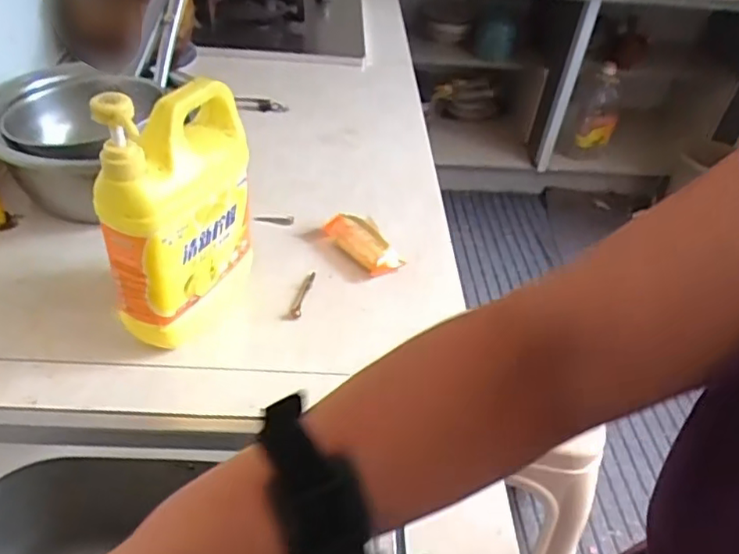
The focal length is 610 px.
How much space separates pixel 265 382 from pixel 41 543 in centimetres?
24.5

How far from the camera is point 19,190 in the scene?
0.693 meters

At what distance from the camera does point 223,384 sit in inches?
22.49

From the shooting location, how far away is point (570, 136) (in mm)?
2217

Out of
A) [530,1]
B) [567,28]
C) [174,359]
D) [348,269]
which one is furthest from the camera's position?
[567,28]

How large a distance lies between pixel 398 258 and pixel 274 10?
72.4 cm

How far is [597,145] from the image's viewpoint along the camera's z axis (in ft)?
7.387

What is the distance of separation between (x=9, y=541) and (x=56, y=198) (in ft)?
1.170

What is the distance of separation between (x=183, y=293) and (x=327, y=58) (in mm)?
657

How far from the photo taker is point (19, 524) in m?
0.514

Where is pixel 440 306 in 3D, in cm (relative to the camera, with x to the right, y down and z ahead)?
(8.2, 3.5, 71.6)

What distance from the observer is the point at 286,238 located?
2.388 ft

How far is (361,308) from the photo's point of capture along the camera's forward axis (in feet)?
2.196

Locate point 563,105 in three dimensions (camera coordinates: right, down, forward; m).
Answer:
(0.635, -0.564, 2.060)

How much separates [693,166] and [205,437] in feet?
8.522

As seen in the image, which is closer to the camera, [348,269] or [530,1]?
[348,269]

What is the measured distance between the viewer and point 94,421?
508mm

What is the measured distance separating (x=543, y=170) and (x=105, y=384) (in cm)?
196.1

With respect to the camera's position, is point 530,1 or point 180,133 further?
point 530,1

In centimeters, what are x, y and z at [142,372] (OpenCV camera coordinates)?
(-21.1, 8.9, 56.2)

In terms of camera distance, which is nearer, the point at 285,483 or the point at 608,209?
the point at 285,483

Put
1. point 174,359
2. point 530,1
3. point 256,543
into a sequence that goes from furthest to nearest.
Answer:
point 530,1, point 174,359, point 256,543

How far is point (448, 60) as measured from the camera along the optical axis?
2002mm
